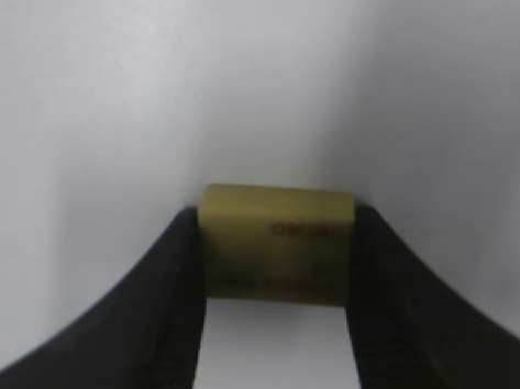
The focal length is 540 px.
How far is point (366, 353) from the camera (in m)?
0.101
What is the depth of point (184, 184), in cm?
11.1
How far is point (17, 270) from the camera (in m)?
0.119
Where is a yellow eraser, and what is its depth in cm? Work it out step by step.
Pixel: (275, 242)
Endpoints: (203, 239), (348, 249)
Span in the image = sqrt((348 - 203)^2 + (249 - 239)^2) = 145 px
Physical span: about 2.8 cm
Distance = focal length * physical span / span in the image = 540 * 2.8 / 145 = 10.4 cm
